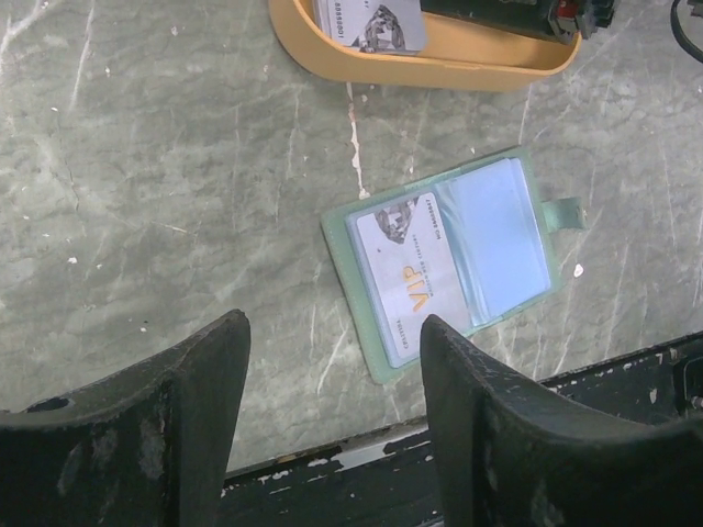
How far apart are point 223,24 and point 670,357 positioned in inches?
16.50

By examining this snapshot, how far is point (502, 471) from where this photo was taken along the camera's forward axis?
0.068 meters

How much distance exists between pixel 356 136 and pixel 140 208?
12.3 centimetres

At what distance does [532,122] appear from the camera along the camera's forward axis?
0.330 meters

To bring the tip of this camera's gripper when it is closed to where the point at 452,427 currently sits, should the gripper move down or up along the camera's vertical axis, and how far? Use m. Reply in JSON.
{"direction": "down", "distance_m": 0.017}

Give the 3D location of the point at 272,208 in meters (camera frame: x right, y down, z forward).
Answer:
(-0.042, -0.030, 0.254)

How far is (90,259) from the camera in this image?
0.219 metres

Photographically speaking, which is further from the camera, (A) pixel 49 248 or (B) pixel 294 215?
(B) pixel 294 215

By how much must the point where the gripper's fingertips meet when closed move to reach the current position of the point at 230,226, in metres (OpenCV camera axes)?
(-0.057, -0.037, 0.096)

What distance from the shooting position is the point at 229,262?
245 mm

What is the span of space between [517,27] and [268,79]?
0.448 feet

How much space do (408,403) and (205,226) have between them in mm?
158

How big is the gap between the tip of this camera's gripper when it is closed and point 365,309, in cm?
12.2

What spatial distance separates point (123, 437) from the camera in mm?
68

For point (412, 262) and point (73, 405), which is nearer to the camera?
point (73, 405)

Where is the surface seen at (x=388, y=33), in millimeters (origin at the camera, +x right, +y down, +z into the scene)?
(19, -120, 246)

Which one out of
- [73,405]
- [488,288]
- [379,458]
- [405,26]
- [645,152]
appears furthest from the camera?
[645,152]

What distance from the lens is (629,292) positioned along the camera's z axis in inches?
14.69

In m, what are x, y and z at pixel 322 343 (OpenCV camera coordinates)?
(-0.016, 0.045, 0.266)

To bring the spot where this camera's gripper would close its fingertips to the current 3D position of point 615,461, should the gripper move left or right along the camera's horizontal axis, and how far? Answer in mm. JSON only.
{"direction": "right", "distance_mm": 31}

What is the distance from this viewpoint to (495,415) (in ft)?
0.242

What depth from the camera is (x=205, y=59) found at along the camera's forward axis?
0.239 metres

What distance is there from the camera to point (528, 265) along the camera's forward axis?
0.315m

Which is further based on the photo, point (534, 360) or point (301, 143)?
point (534, 360)

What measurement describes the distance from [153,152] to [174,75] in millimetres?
40

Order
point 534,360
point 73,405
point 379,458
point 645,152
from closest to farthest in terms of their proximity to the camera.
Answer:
point 73,405
point 379,458
point 534,360
point 645,152
